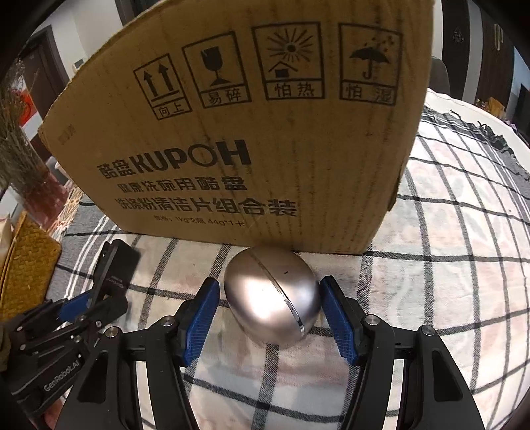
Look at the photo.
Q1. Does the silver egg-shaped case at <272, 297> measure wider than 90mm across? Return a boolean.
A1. False

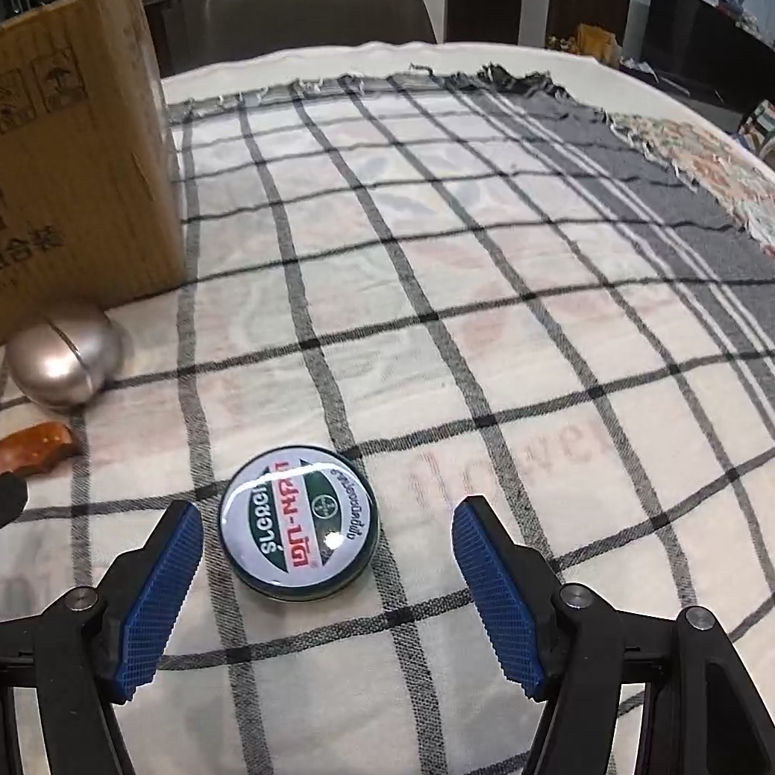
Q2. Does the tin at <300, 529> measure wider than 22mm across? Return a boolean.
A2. True

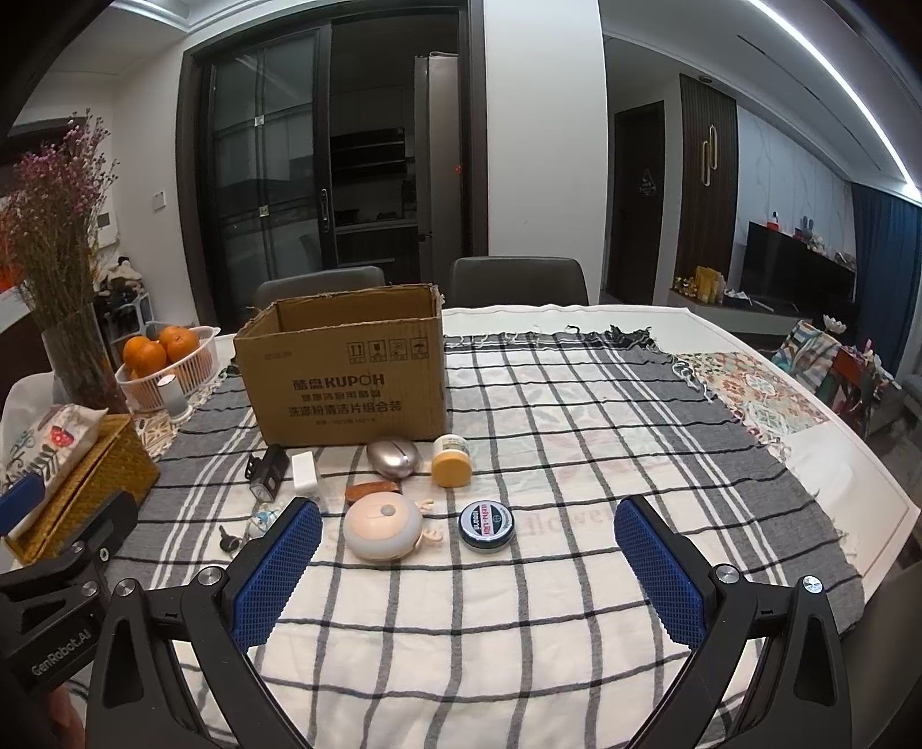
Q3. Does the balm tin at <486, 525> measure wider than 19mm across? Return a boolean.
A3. True

